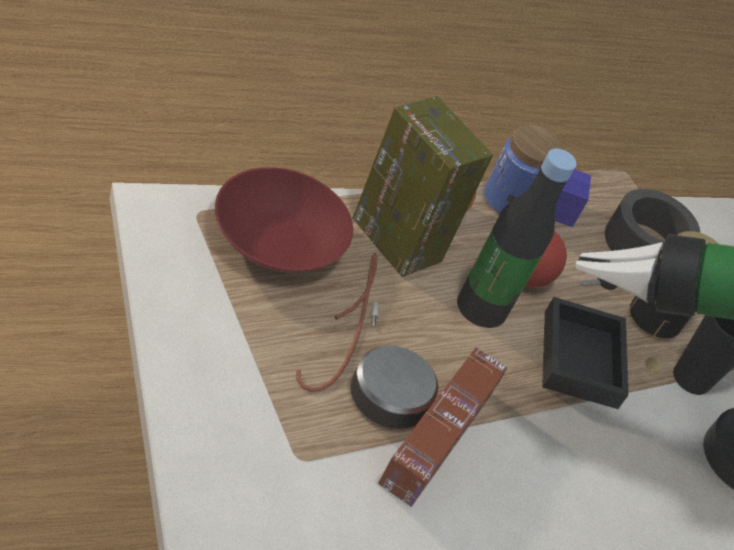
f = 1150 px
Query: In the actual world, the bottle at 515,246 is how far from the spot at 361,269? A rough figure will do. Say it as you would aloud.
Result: nineteen centimetres
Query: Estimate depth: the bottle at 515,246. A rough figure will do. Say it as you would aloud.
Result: one hundred nineteen centimetres
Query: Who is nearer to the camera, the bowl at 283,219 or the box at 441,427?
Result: the box
